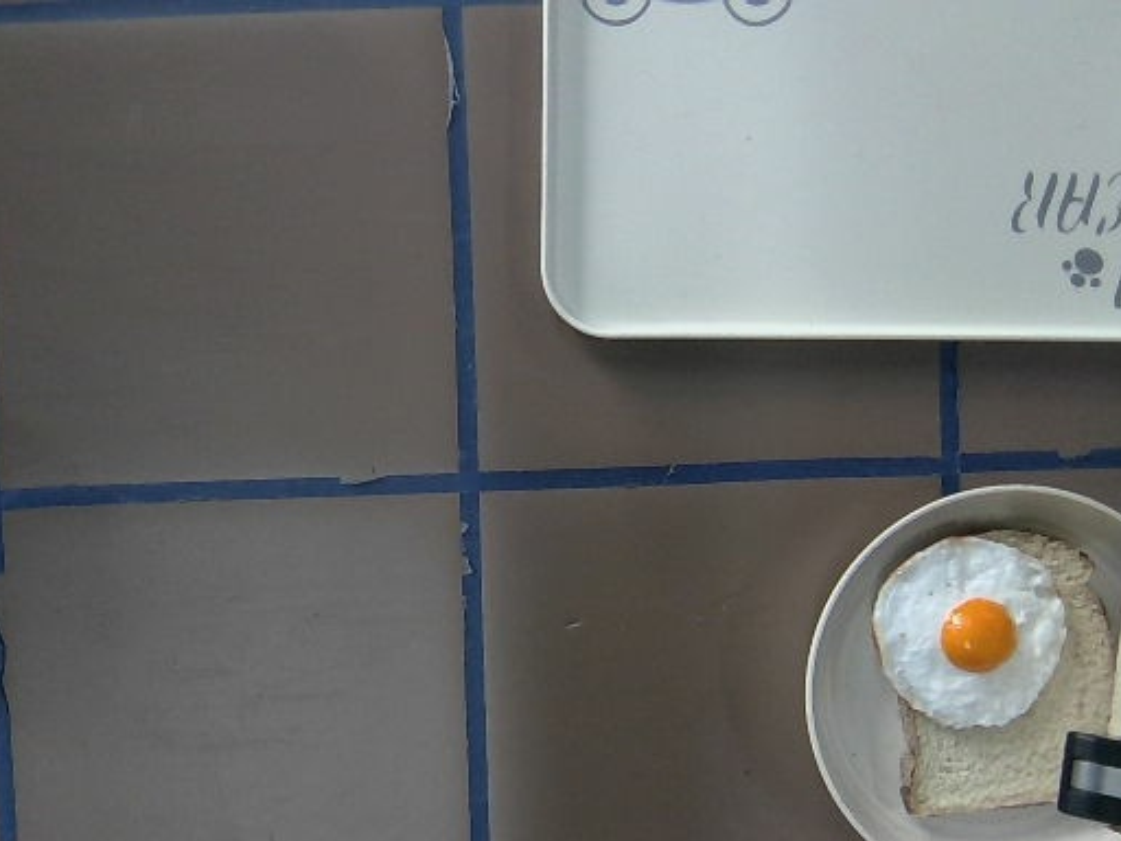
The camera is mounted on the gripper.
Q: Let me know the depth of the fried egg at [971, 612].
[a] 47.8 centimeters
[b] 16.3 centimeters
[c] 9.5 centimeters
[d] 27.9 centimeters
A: [a]
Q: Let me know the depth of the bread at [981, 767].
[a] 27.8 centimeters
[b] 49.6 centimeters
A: [b]
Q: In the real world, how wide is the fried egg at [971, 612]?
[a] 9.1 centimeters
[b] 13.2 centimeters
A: [a]
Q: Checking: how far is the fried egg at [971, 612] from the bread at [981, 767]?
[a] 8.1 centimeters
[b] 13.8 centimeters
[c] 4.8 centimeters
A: [a]
